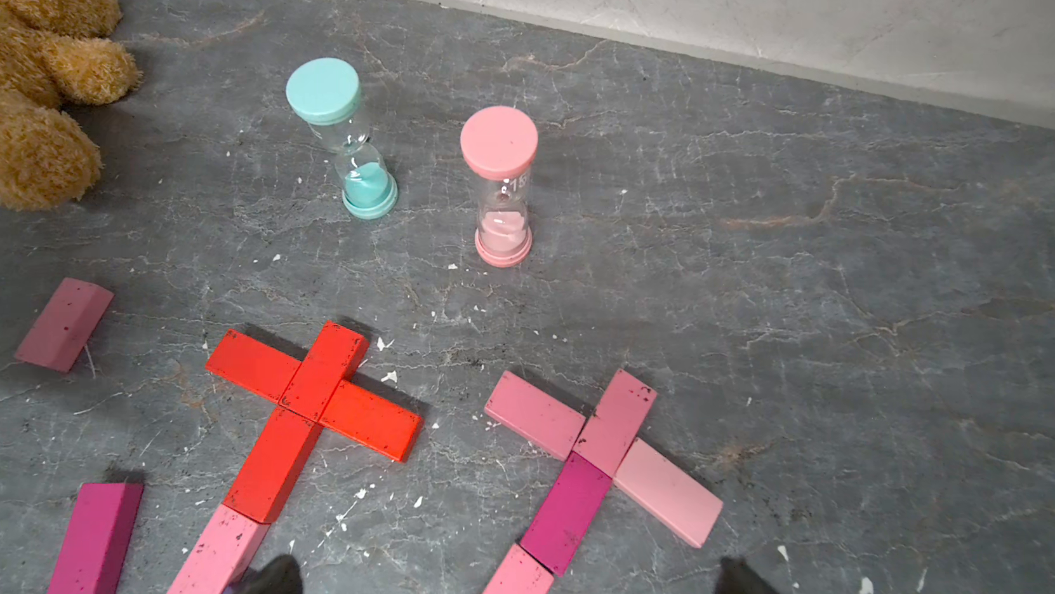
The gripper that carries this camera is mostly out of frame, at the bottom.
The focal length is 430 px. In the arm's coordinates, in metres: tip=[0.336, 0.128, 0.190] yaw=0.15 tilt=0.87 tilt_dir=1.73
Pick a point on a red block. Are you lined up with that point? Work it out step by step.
Red block: at (289, 437)
Spot straight below the gripper: (517, 550)
Offset right in the image ≈ -0.143 m
Offset up in the image ≈ 0.058 m
Image right, in the arm's axes = (cos(yaw), sin(yaw)) = (cos(0.15), sin(0.15)) = (0.989, 0.149)
Image up, in the arm's axes = (-sin(yaw), cos(yaw)) = (-0.149, 0.989)
Move = offset right × image right + offset up × image up = -0.143 × (0.989, 0.149) + 0.058 × (-0.149, 0.989) = (-0.150, 0.036) m
New position = tip + move = (0.336, 0.128) + (-0.150, 0.036) = (0.186, 0.164) m
Distance to move = √((-0.150)² + 0.036²) = 0.154 m
Lined up (within 0.02 m)? 0.154 ≥ 0.02, so no
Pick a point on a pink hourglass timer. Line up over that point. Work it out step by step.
Pink hourglass timer: at (500, 130)
Spot straight below the gripper: (517, 550)
Offset right in the image ≈ -0.012 m
Offset up in the image ≈ 0.203 m
Image right, in the arm's axes = (cos(yaw), sin(yaw)) = (cos(0.15), sin(0.15)) = (0.989, 0.149)
Image up, in the arm's axes = (-sin(yaw), cos(yaw)) = (-0.149, 0.989)
Move = offset right × image right + offset up × image up = -0.012 × (0.989, 0.149) + 0.203 × (-0.149, 0.989) = (-0.042, 0.199) m
New position = tip + move = (0.336, 0.128) + (-0.042, 0.199) = (0.294, 0.327) m
Distance to move = √((-0.042)² + 0.199²) = 0.203 m
Already lined up (within 0.02 m)? 0.203 ≥ 0.02, so no
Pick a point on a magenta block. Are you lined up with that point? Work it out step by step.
Magenta block: at (86, 569)
Spot straight below the gripper: (517, 550)
Offset right in the image ≈ -0.247 m
Offset up in the image ≈ -0.012 m
Image right, in the arm's axes = (cos(yaw), sin(yaw)) = (cos(0.15), sin(0.15)) = (0.989, 0.149)
Image up, in the arm's axes = (-sin(yaw), cos(yaw)) = (-0.149, 0.989)
Move = offset right × image right + offset up × image up = -0.247 × (0.989, 0.149) + (-0.012) × (-0.149, 0.989) = (-0.242, -0.049) m
New position = tip + move = (0.336, 0.128) + (-0.242, -0.049) = (0.094, 0.079) m
Distance to move = √((-0.242)² + (-0.049)²) = 0.247 m
Lined up (within 0.02 m)? 0.247 ≥ 0.02, so no
